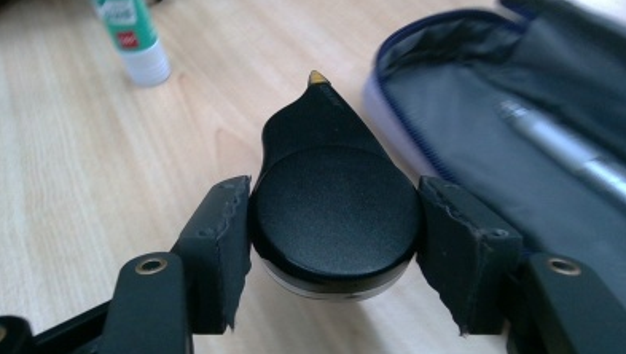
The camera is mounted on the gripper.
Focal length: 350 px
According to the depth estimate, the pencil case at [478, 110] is 19.7 centimetres from the camera.
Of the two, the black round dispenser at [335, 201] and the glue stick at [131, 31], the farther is the glue stick.
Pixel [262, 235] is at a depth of 8.8 centimetres.
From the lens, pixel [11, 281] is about 14.8 centimetres away.
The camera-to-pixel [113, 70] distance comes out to 23.0 centimetres.
